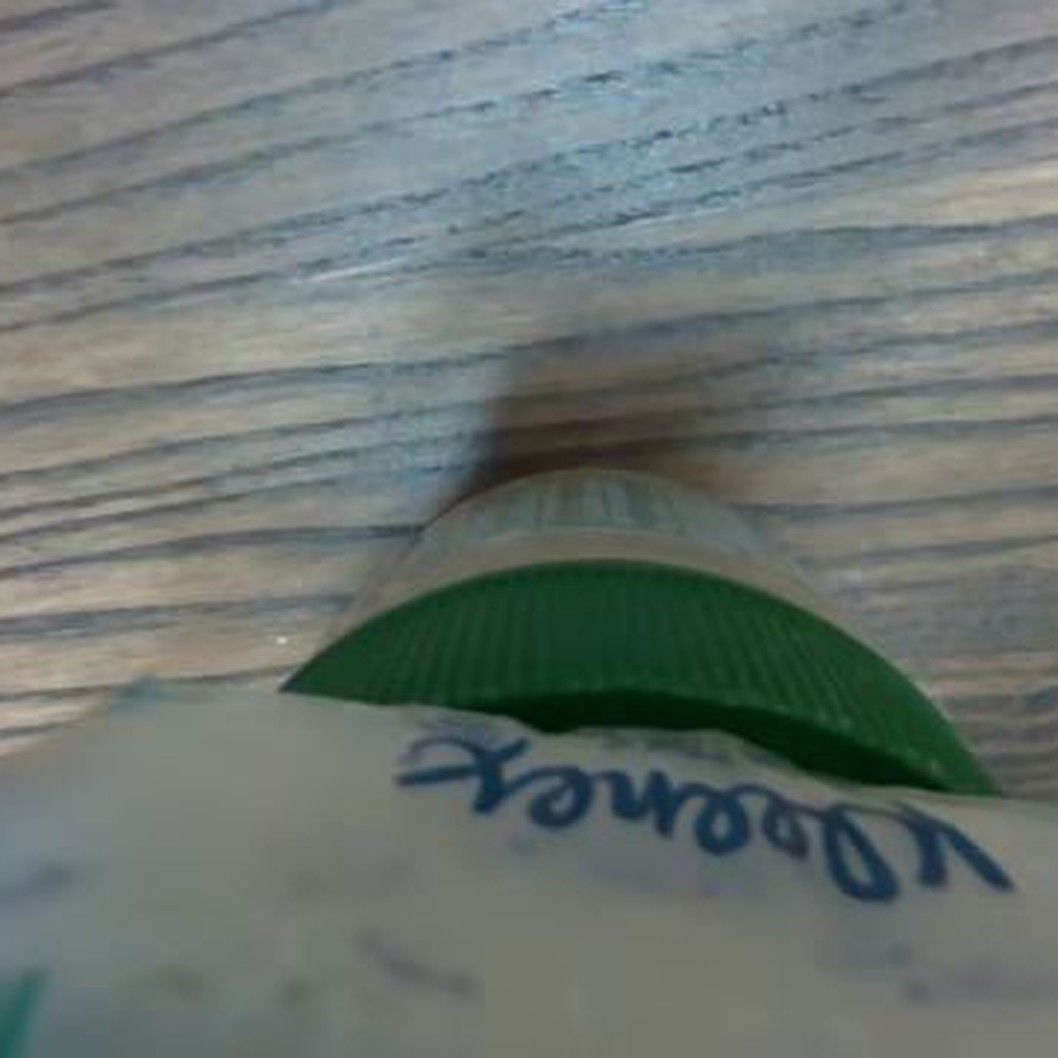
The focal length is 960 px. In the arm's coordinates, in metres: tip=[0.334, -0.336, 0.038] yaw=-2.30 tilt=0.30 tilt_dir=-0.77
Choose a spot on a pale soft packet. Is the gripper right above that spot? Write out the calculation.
Pale soft packet: pixel (521, 941)
Going straight down, the gripper lands at: (570, 718)
Offset right in the picture ≈ -0.003 m
Offset up in the picture ≈ 0.019 m (as if seen from straight overhead; perspective puts the point's pixel below the landing spot)
Picture right, in the arm's axes = (cos(yaw), sin(yaw)) = (cos(-2.30), sin(-2.30)) = (-0.666, -0.746)
Picture up, in the arm's axes = (-sin(yaw), cos(yaw)) = (0.746, -0.666)
Move = offset right × picture right + offset up × picture up = -0.003 × (-0.666, -0.746) + 0.019 × (0.746, -0.666) = (0.016, -0.010) m
New position = tip + move = (0.334, -0.336) + (0.016, -0.010) = (0.350, -0.346) m
Length of the move = √(0.016² + (-0.010)²) = 0.019 m
Lined up (within 0.02 m)? 0.019 < 0.02, so yes
